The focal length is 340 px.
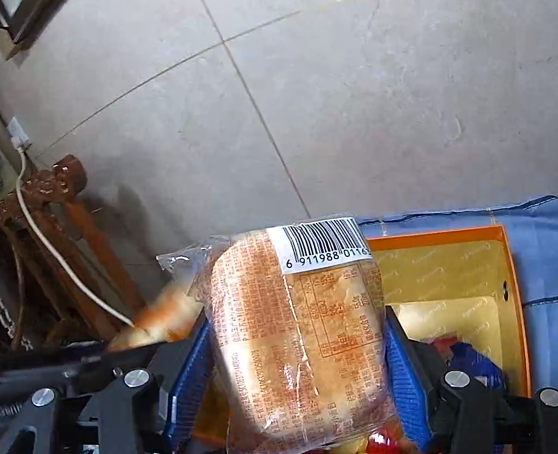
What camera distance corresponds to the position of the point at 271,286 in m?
0.102

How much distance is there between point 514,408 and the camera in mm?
60

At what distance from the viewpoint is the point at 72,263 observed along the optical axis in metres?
0.617

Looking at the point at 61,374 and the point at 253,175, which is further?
the point at 253,175

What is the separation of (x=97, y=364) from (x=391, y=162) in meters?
0.372

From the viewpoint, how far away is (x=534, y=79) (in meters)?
0.247

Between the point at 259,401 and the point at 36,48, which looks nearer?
the point at 259,401

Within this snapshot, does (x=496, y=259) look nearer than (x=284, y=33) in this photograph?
Yes

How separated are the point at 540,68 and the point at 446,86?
0.109 m

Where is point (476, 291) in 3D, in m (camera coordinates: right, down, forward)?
(0.224, 0.074, 0.333)

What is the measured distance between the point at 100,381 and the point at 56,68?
22.72 inches

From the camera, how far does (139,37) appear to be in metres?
0.373

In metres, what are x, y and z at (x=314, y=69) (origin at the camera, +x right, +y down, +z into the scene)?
(0.037, -0.173, 0.341)

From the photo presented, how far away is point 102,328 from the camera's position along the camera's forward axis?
0.766 meters

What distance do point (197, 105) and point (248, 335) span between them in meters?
0.401

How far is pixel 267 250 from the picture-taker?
10.8 cm

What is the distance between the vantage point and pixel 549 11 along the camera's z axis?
19.1 centimetres

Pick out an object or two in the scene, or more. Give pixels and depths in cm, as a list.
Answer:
- bread packet (297, 336): 9.5 cm
